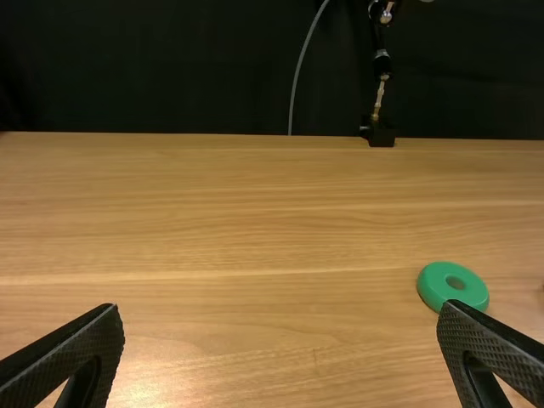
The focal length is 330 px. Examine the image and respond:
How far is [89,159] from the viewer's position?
0.48 m

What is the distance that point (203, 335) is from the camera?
0.25 metres

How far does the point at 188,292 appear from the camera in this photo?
285 mm

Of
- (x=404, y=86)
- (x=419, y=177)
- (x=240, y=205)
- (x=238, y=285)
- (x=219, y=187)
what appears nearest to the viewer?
(x=238, y=285)

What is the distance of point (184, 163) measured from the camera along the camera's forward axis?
1.608ft

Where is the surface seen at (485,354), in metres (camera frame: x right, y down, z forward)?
(0.041, 0.030, 0.064)

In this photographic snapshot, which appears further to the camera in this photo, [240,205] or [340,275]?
[240,205]

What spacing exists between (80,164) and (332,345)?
0.42 m

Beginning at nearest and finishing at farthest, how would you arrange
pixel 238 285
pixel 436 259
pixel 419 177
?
pixel 238 285 < pixel 436 259 < pixel 419 177

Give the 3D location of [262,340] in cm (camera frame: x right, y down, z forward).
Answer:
(-1.0, 10.5, 25.1)

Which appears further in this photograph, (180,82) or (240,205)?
(180,82)

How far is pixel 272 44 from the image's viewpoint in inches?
23.90

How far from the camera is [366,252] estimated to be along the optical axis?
0.34 m

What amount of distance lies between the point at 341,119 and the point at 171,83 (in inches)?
13.45

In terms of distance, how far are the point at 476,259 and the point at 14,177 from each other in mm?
562

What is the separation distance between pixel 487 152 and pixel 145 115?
645 millimetres

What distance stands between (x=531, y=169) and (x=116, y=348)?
0.68 metres

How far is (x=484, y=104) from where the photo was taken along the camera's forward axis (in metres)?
0.72

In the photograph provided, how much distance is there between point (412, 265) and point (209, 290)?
0.20 m

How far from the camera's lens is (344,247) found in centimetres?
35.1

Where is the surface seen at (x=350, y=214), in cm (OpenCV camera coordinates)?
(9.2, 1.5, 40.4)

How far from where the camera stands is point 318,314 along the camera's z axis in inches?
10.81

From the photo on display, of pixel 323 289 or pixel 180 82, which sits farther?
pixel 180 82
